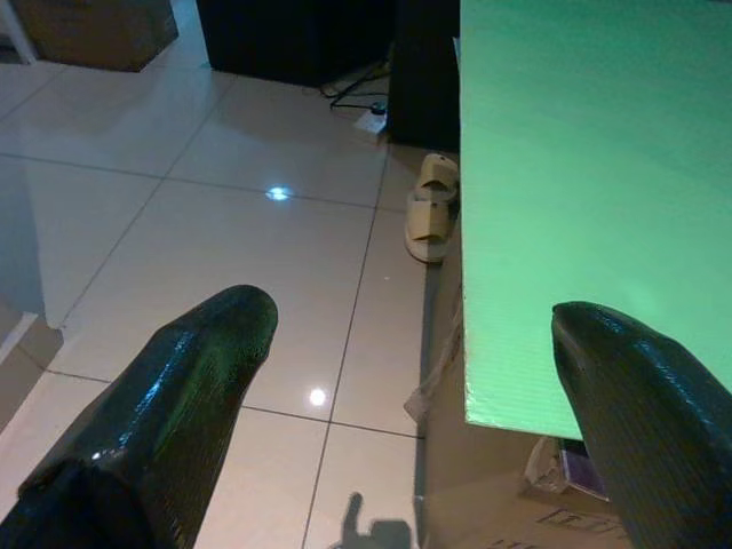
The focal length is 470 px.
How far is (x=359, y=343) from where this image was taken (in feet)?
2.88

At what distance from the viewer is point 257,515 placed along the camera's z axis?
0.70 meters

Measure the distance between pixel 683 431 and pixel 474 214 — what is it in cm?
25.2

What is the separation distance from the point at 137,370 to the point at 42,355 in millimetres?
931

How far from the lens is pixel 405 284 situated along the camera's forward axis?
95.8 cm

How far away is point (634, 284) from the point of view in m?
0.28

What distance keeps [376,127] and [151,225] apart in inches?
24.96

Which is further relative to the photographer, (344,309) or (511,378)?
(344,309)

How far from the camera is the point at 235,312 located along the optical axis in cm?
8.7

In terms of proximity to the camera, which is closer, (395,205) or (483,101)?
(483,101)

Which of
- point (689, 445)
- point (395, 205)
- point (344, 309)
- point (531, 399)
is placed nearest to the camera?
point (689, 445)

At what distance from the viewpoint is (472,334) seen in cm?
24.6

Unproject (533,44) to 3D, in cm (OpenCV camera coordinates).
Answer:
(16.9, -24.0, 47.1)

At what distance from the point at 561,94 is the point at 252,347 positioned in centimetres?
41.5

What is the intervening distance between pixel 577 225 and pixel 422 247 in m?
0.68

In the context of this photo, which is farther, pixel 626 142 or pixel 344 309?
pixel 344 309

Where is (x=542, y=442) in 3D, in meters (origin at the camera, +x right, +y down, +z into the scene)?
(0.103, 0.098, 0.273)

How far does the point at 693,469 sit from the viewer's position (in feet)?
0.20

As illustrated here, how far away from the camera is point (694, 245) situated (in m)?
0.30

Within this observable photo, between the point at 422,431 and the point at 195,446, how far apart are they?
77.0 cm

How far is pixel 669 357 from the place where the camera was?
72mm

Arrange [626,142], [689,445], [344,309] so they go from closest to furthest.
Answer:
[689,445] < [626,142] < [344,309]

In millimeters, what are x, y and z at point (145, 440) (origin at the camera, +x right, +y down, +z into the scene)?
(-29, 21, 59)
